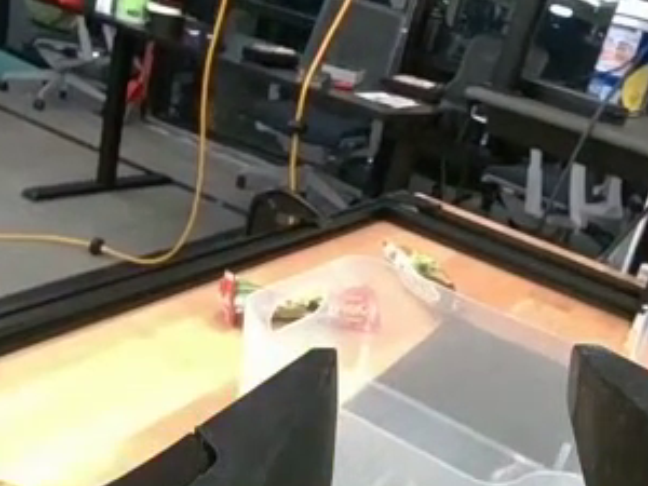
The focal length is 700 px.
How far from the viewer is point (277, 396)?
8.5 centimetres

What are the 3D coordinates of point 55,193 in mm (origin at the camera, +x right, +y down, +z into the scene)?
(-1023, -189, 2757)

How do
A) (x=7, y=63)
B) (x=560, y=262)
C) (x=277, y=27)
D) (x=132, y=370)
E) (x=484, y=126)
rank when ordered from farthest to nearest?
(x=7, y=63) > (x=277, y=27) > (x=484, y=126) > (x=560, y=262) > (x=132, y=370)

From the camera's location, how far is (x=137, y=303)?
496mm

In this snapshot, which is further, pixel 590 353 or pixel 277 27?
pixel 277 27

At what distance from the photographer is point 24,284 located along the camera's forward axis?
2.111 meters

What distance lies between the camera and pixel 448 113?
2201 millimetres

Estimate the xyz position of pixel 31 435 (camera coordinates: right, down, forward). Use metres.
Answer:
(-0.142, 0.094, 0.350)

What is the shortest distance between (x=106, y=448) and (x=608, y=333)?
0.485 m

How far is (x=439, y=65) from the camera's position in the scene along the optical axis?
11.156 feet

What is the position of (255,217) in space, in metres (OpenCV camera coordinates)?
(-0.066, -0.026, 0.704)

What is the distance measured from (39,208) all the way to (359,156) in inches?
55.75

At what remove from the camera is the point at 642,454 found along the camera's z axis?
77 mm

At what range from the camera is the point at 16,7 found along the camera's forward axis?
425.2 centimetres

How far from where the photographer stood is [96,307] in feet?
1.530

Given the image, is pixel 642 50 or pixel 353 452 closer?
pixel 353 452

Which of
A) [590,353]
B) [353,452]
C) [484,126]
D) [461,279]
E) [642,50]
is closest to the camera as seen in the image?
[590,353]

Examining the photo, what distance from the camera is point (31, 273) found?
2.174 m

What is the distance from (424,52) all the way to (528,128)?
2.411m

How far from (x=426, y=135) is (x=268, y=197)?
60.39 inches

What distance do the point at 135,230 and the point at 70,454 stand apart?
2.387 metres

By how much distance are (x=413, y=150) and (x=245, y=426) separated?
212.6cm

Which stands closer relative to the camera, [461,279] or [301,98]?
[461,279]
